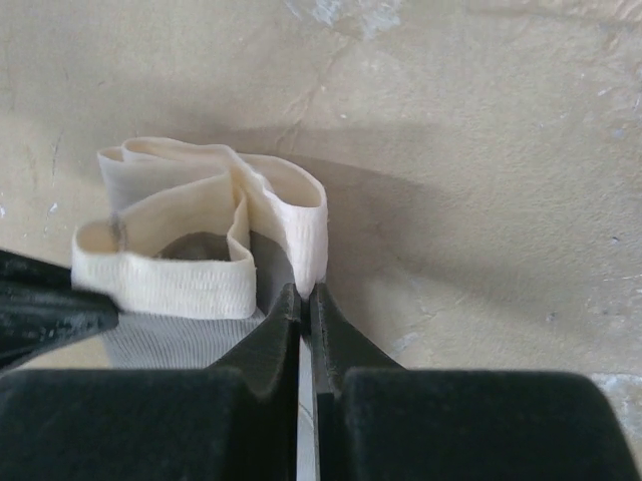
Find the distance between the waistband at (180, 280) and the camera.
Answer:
I'd estimate 14.0 centimeters.
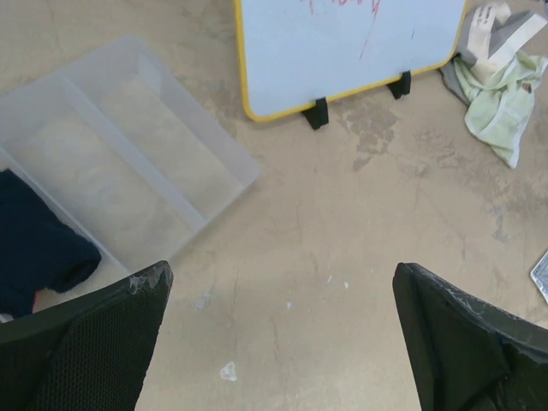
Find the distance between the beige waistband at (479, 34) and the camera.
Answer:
I'd estimate 58.5 centimeters.
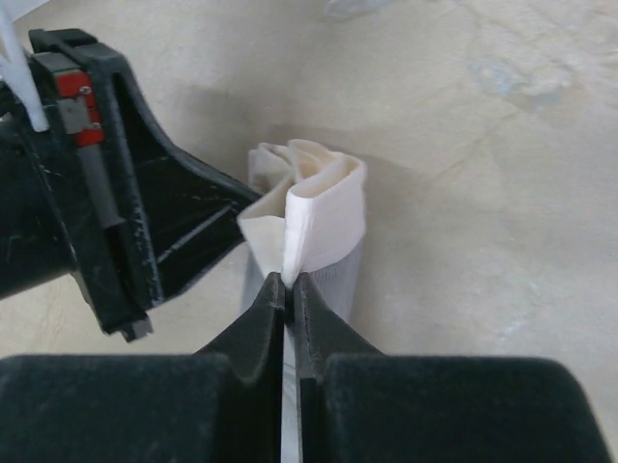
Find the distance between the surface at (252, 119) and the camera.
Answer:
I'd estimate 22.8 centimeters.
